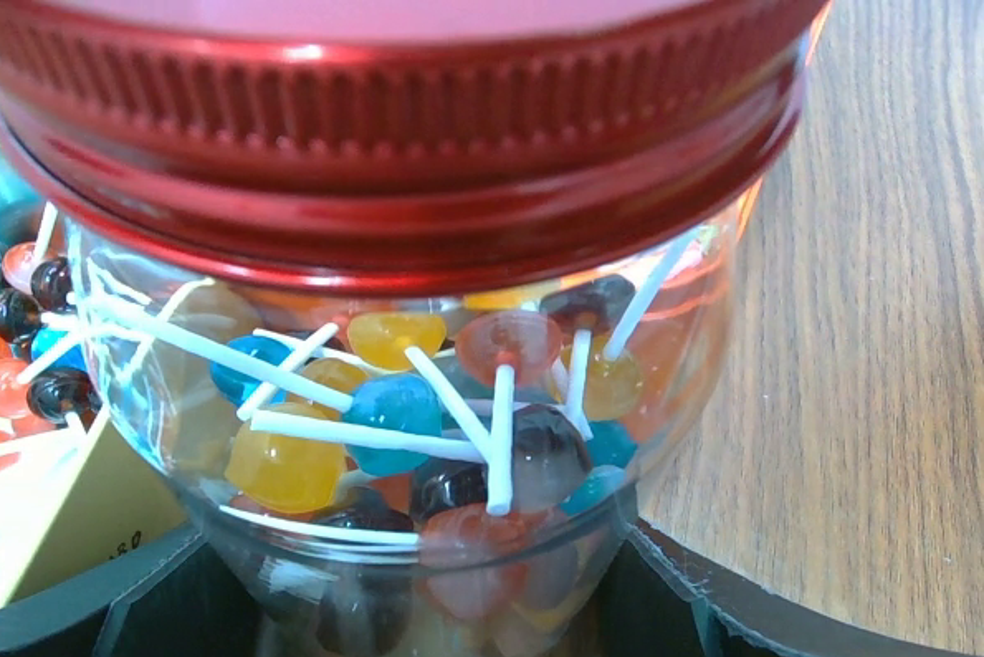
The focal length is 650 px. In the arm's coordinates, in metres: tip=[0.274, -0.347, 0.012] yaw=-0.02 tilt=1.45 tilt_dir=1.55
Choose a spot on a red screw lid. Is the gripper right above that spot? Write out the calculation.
Red screw lid: pixel (389, 133)
Where the gripper would land: (431, 519)
Offset right in the picture ≈ 0.005 m, after correcting for the viewing angle (in raw pixels, the point is left of the landing spot)
Offset up in the picture ≈ -0.026 m, after correcting for the viewing angle (in raw pixels, the point is above the landing spot)
Picture right, in the arm's axes = (cos(yaw), sin(yaw)) = (cos(-0.02), sin(-0.02)) = (1.000, -0.020)
Picture up, in the arm's axes = (-sin(yaw), cos(yaw)) = (0.020, 1.000)
Move = offset right · picture right + offset up · picture up = 0.005 · (1.000, -0.020) + (-0.026) · (0.020, 1.000) = (0.004, -0.026) m
Target = tip + move = (0.274, -0.347) + (0.004, -0.026) = (0.278, -0.373) m
Distance to move = √(0.004² + (-0.026)²) = 0.026 m
Lined up (within 0.02 m)? 0.026 ≥ 0.02, so no
